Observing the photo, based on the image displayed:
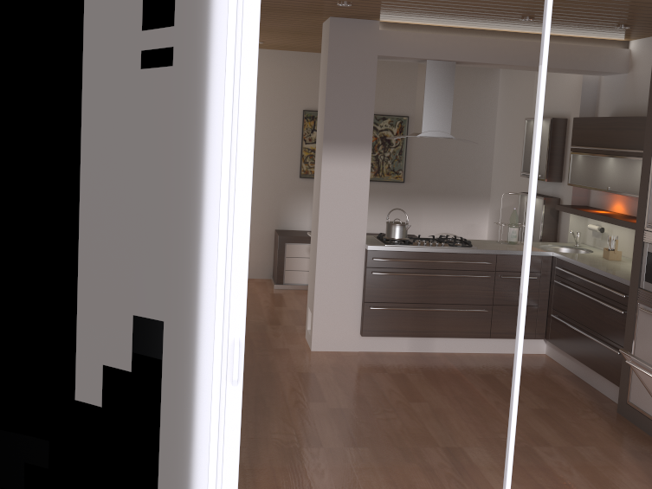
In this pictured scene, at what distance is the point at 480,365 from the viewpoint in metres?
6.24

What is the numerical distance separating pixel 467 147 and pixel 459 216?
2.80 ft

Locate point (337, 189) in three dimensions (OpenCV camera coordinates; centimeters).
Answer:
(9, -45, 619)

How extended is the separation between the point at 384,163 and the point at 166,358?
676cm

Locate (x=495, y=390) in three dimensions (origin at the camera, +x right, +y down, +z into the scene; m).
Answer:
(1.24, 1.06, 5.64)

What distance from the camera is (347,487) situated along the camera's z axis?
13.1ft

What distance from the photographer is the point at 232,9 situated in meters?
2.54

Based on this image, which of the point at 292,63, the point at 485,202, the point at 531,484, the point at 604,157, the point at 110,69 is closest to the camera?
the point at 110,69

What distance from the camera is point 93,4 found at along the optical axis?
247 centimetres

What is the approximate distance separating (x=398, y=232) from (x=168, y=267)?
12.6 feet

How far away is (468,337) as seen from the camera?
6469 mm

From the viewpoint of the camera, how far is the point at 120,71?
8.25 feet

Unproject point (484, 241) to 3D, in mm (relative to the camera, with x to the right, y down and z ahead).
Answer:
(1421, -32, 6898)

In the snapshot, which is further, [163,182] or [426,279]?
[426,279]

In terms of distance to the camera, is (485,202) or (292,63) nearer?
(292,63)

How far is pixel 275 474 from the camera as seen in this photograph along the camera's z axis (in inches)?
161

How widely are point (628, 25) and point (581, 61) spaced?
30.2 inches

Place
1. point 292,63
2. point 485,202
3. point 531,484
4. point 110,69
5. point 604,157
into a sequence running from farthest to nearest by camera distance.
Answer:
point 485,202
point 292,63
point 604,157
point 531,484
point 110,69

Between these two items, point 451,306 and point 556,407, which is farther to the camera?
point 451,306

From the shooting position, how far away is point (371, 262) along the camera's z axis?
6241 millimetres

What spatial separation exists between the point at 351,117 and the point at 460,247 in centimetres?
140

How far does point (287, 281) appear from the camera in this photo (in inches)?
342

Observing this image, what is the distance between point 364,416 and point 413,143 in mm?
4887
